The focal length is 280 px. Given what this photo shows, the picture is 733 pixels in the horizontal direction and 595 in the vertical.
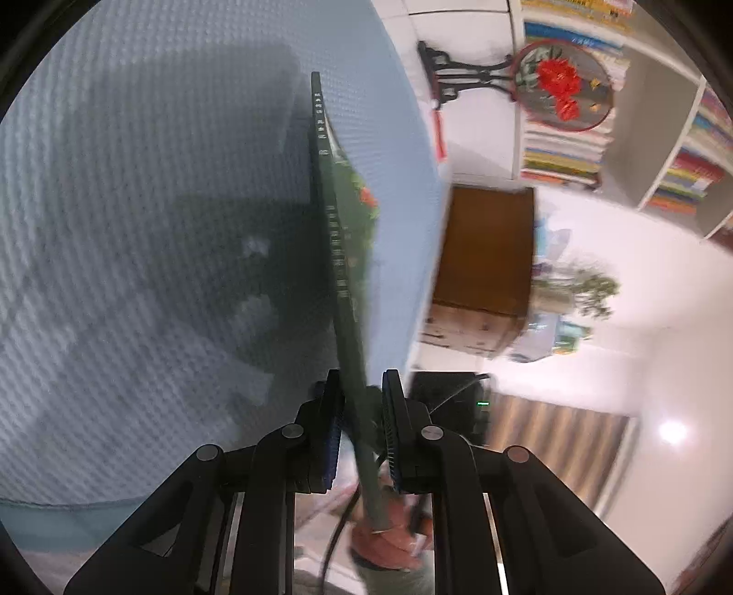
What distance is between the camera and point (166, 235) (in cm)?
10.5

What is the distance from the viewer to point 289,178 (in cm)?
17.1

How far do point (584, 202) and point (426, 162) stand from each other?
0.552 meters

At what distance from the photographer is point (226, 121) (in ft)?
0.373

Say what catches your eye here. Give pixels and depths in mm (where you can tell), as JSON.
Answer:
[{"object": "green book", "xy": [341, 256]}, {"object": "blue textured table cover", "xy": [138, 229], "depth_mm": 90}]

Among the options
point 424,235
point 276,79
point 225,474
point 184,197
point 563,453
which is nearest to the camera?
point 225,474

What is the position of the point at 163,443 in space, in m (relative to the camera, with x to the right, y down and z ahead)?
(-0.110, 0.077, 0.114)

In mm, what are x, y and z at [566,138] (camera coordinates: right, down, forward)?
(491, -401, 452)

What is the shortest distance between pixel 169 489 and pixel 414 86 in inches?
20.24

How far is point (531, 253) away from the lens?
0.604m

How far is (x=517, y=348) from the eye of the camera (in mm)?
1254

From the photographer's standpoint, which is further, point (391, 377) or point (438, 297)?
point (438, 297)

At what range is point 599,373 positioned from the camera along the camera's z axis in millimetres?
1385

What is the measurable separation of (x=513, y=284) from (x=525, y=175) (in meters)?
0.315

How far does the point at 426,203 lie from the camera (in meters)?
0.463

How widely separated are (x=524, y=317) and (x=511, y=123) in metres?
0.443

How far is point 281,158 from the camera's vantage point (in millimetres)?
158

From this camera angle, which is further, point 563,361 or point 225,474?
point 563,361
